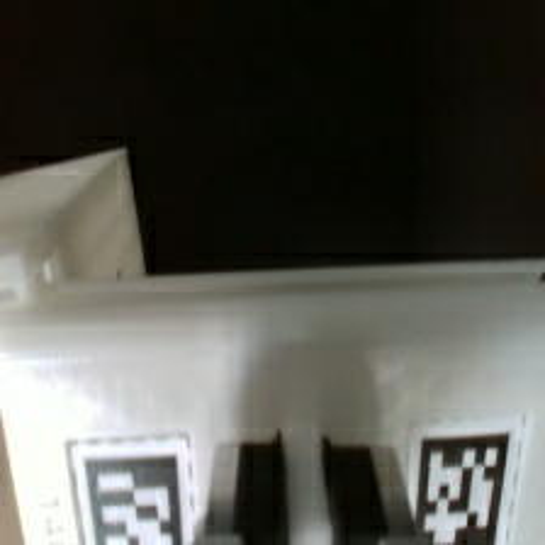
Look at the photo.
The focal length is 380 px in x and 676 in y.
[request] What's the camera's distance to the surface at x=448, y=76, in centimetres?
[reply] 12.4
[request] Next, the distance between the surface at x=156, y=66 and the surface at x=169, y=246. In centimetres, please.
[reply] 3.4
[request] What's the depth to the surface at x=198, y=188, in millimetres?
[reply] 131
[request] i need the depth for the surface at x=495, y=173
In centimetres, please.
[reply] 13.0
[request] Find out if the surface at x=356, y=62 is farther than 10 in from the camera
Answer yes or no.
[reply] No.
